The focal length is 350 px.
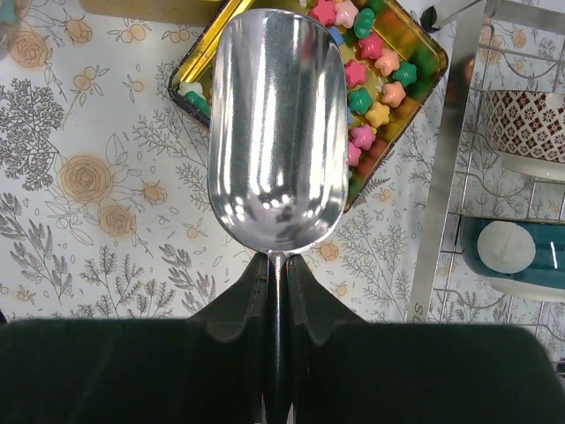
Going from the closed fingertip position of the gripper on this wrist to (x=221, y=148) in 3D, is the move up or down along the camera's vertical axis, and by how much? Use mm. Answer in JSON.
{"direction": "up", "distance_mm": 45}

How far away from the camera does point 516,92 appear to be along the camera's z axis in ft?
0.847

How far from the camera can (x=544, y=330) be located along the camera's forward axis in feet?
1.396

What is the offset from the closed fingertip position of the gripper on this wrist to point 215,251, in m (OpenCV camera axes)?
(-0.060, 0.013, 0.171)

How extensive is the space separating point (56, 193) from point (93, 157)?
4.2cm

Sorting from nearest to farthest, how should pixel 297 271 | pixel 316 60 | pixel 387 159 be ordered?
pixel 297 271
pixel 316 60
pixel 387 159

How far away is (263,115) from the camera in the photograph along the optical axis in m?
0.132

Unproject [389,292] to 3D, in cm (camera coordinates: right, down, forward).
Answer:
(11.4, 8.2, 37.0)

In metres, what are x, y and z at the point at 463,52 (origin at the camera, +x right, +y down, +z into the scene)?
(0.151, -0.136, 0.285)

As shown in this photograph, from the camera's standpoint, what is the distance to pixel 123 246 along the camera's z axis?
0.301 metres

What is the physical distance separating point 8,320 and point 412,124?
409mm

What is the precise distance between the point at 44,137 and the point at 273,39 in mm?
234

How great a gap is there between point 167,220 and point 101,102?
0.110 meters

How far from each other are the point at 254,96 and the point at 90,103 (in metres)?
0.213

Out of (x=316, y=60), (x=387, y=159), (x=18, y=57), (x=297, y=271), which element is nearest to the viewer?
(x=297, y=271)

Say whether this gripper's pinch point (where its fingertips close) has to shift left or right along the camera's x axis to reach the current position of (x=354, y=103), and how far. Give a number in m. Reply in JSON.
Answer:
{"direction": "right", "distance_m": 0.062}

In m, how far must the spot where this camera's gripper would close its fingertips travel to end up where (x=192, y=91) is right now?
0.171

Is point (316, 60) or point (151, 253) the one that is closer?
point (316, 60)

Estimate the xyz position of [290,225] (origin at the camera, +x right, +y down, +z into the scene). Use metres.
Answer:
(0.003, 0.004, 0.131)

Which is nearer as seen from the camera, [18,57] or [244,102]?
[244,102]

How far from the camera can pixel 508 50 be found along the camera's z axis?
359 millimetres

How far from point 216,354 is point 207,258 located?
0.285 meters

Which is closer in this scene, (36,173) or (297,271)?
(297,271)

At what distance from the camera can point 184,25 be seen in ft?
0.947

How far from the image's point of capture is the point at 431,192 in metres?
0.314

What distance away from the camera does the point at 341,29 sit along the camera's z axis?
1.004 feet

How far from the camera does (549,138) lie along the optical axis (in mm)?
252
